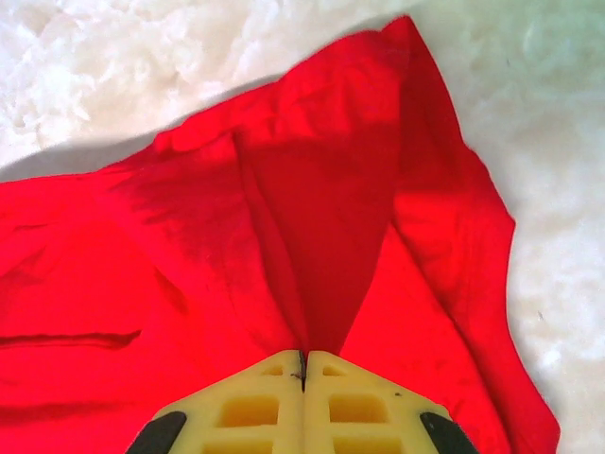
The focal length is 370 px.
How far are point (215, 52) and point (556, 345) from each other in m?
0.273

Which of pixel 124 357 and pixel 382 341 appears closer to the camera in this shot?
pixel 382 341

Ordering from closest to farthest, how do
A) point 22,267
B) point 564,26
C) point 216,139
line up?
point 564,26 < point 216,139 < point 22,267

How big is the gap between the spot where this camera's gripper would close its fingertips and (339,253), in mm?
126

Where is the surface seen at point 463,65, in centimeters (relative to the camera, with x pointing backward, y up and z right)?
(-20.7, 9.3, 9.0)

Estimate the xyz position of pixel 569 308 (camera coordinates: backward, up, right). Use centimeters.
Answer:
(-19.1, -4.0, 13.8)

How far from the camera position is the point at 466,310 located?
0.653 feet

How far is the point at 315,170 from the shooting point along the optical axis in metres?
0.224

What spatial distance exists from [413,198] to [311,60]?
0.106 metres

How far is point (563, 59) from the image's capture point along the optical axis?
0.630 ft

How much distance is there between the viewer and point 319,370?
82mm

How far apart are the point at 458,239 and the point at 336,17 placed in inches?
6.05

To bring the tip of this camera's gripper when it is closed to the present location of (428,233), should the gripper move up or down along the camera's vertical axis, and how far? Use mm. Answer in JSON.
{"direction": "up", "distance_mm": 34}

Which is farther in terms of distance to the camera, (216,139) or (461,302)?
(216,139)

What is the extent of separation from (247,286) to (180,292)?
0.203 feet

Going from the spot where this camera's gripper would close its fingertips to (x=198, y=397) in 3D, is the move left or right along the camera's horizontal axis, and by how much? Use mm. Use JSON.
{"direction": "left", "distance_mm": 20}

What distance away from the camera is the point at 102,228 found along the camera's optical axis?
277 millimetres

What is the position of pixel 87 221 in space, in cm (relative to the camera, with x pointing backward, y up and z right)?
(-27.9, 0.7, -16.3)

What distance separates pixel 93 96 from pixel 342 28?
0.198 meters

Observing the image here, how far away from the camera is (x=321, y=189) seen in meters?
0.221

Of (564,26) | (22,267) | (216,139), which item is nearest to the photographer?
(564,26)

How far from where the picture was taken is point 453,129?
0.202 m

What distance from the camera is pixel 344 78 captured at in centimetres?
21.9

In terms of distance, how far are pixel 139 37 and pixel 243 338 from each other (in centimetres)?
23.1

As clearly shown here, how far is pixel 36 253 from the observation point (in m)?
0.294

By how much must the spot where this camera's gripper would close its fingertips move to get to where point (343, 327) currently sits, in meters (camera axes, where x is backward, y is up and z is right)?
(-0.124, -0.021, 0.023)
